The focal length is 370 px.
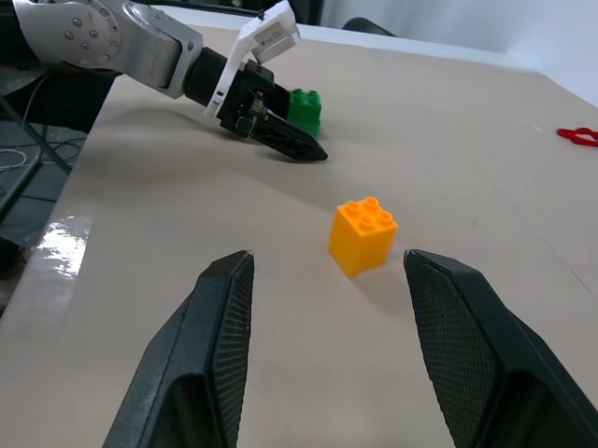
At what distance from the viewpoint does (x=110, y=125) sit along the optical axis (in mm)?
336

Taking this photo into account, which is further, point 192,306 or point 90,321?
point 90,321

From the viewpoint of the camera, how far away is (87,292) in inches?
8.12

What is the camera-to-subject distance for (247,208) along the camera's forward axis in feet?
0.915

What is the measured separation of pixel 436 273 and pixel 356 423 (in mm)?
116

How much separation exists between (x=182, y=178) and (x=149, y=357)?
0.246 metres

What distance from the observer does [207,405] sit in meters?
0.062

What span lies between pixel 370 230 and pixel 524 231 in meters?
0.173

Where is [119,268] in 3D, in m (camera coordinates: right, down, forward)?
(-0.106, 0.027, 0.222)

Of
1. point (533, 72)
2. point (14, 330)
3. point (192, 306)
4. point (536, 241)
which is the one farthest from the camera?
point (533, 72)

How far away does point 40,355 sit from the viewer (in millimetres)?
176

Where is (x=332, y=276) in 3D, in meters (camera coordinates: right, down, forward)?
(0.025, 0.035, 0.241)

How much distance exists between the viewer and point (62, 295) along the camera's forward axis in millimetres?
202

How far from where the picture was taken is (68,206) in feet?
0.838

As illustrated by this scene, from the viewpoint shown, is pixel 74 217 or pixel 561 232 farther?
pixel 561 232

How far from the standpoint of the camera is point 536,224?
325 millimetres

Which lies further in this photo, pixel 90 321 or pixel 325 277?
pixel 325 277

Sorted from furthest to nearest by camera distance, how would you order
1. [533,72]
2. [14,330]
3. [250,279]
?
[533,72], [14,330], [250,279]

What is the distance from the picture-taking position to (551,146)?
1.525ft

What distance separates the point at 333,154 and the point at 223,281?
0.978 feet

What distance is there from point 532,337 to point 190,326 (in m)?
0.061

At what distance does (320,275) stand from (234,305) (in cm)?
16.7

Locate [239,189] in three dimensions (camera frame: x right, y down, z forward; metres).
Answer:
(-0.044, -0.027, 0.296)
